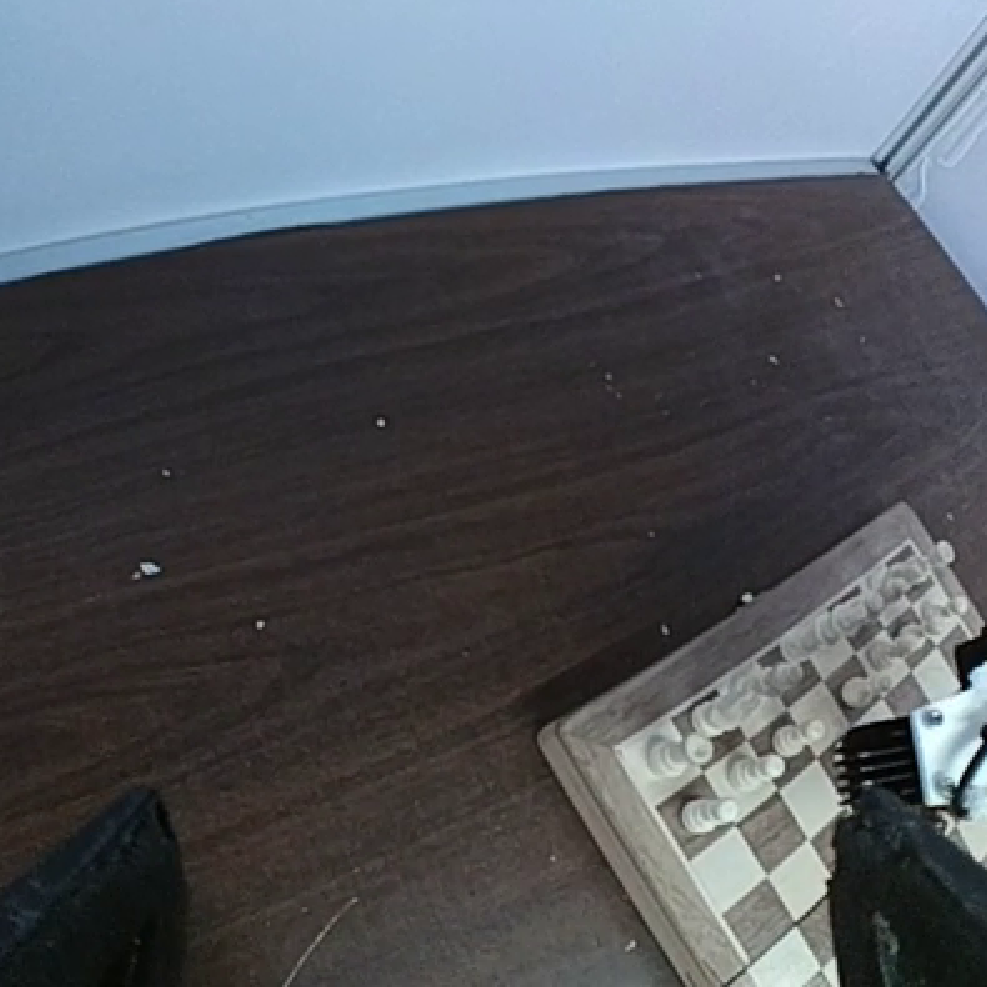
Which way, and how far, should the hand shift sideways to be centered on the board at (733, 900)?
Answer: Right 10.0 cm.
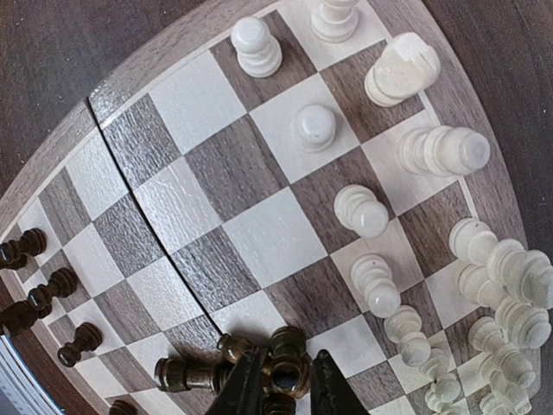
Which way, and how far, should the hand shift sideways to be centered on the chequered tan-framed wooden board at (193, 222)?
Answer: Left 3.6 cm.
